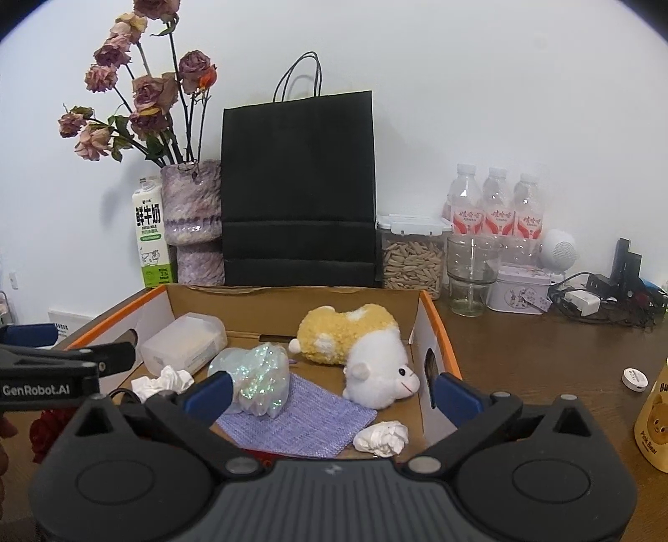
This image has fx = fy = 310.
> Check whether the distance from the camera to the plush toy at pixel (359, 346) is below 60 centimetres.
yes
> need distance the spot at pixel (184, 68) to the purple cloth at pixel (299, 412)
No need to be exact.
approx 49 centimetres
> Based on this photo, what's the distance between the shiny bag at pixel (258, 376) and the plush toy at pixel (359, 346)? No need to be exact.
Roughly 10 centimetres.
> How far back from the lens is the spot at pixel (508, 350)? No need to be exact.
About 34 centimetres.
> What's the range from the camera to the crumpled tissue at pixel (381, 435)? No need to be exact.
The depth is 21 centimetres.
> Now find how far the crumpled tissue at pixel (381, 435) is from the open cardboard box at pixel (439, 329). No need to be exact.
About 10 centimetres, straight-line.
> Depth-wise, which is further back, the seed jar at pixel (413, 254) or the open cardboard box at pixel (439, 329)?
That's the seed jar.
